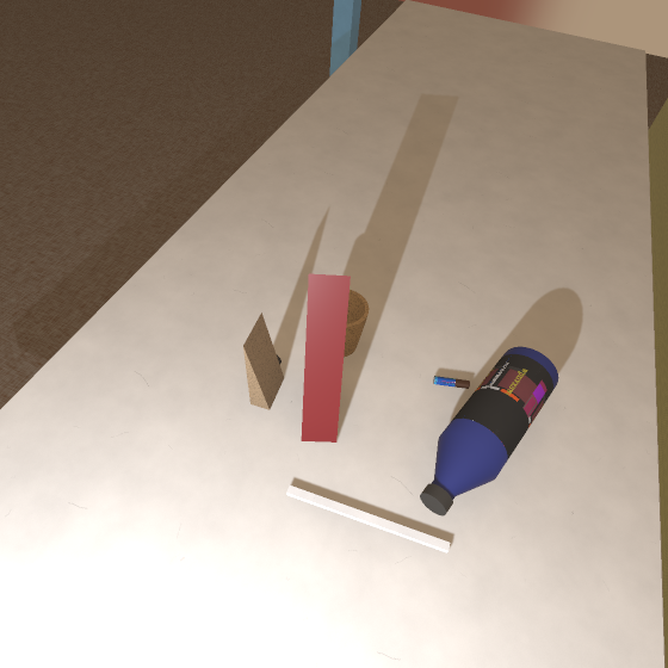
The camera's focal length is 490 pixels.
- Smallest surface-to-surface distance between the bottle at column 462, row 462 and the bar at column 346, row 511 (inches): 0.9
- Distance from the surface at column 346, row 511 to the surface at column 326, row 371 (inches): 5.7
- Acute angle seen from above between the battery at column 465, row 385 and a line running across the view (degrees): 7
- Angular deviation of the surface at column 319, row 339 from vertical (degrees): 25
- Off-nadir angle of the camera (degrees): 39
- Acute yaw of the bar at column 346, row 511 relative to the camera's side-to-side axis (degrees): 19
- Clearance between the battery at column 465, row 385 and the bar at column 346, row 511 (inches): 7.2
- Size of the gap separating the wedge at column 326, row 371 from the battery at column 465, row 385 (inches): 4.8
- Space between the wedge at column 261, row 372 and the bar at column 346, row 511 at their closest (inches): 3.8
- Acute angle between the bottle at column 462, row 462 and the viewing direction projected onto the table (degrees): 35
